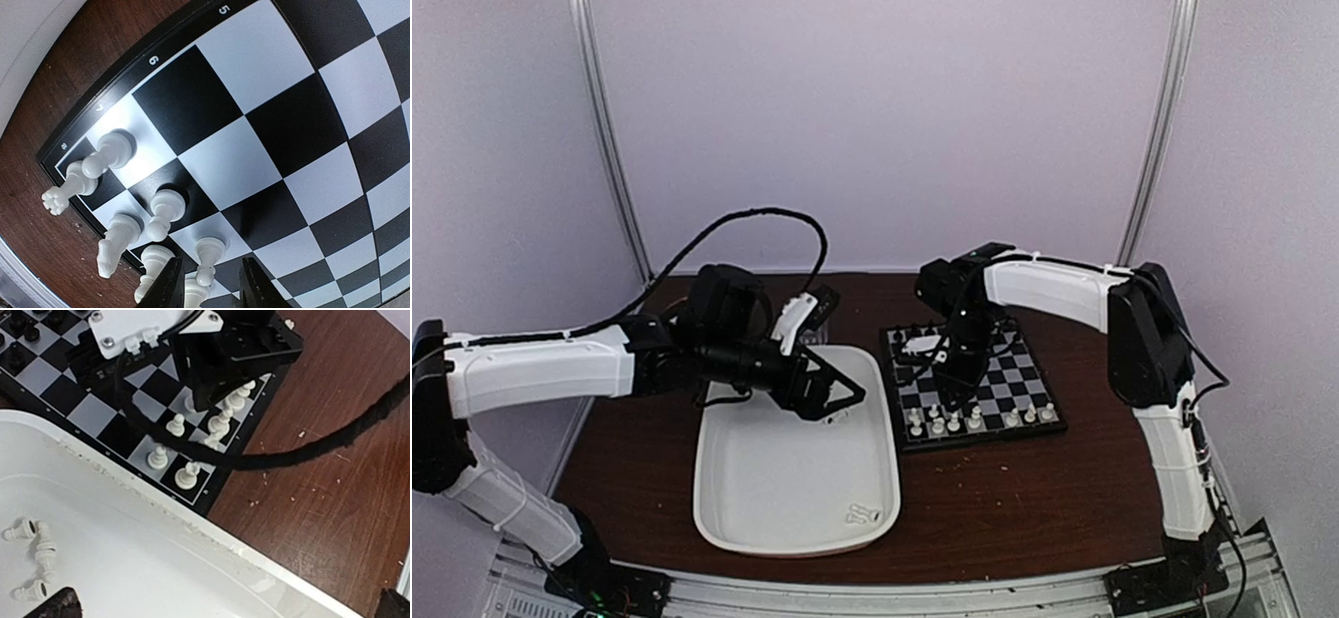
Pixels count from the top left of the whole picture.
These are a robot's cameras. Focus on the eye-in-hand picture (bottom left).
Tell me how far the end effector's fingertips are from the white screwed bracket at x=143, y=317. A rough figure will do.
Around 6 inches.
